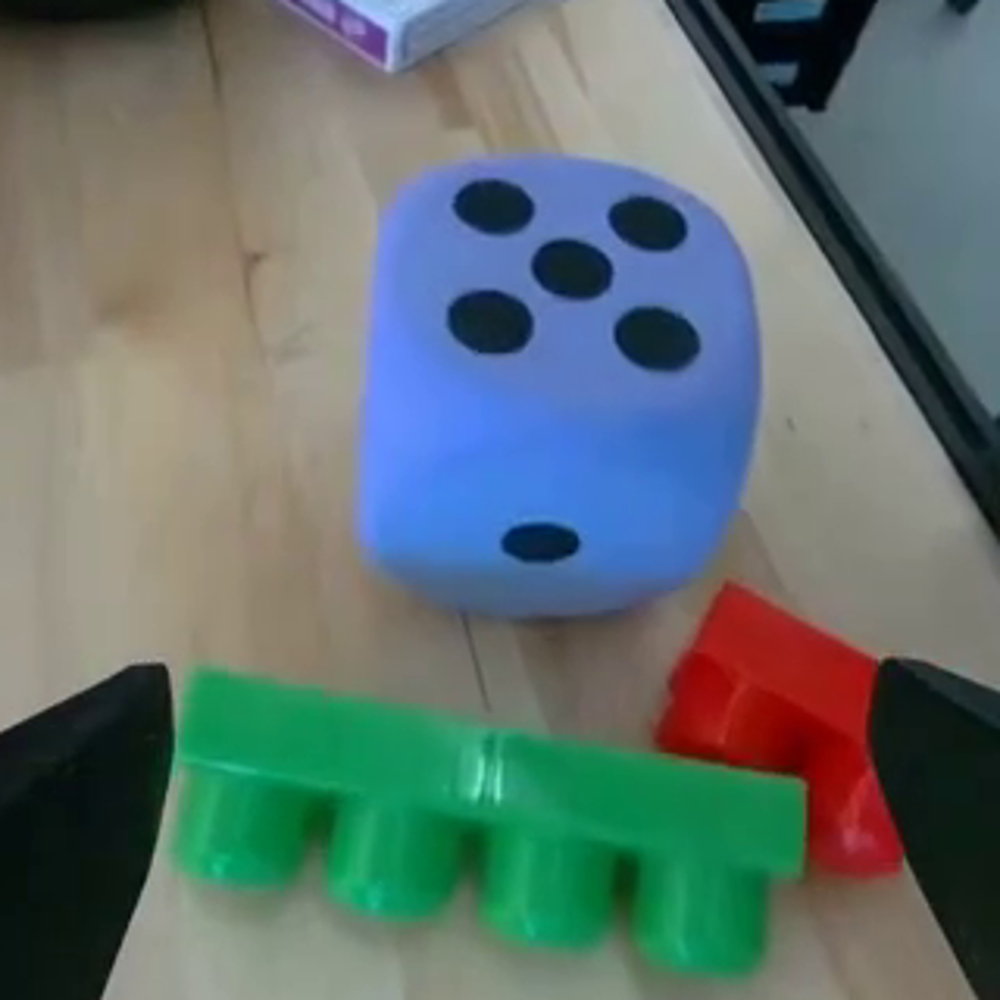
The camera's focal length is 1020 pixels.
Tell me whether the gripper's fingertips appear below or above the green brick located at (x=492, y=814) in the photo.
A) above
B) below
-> A
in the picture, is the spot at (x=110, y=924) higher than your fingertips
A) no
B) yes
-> A
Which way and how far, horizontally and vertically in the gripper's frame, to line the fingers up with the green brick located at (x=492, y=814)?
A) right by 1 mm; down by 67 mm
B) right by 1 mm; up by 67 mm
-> A
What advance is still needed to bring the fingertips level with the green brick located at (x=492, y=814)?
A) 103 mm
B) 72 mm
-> B
